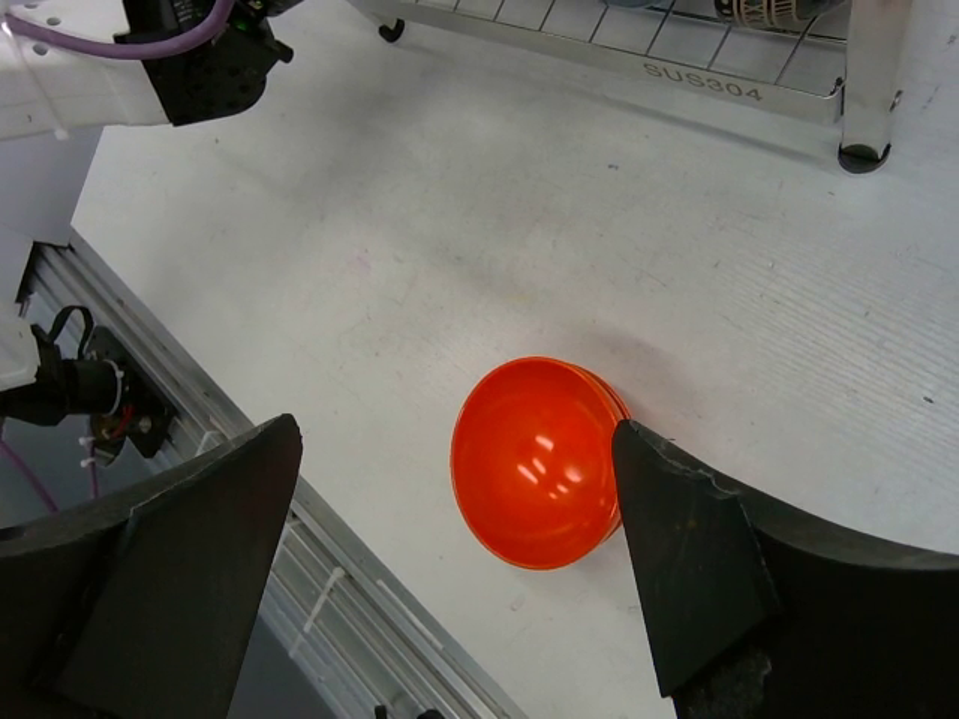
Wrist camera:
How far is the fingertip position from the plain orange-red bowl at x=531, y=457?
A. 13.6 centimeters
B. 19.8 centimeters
B. 19.8 centimeters

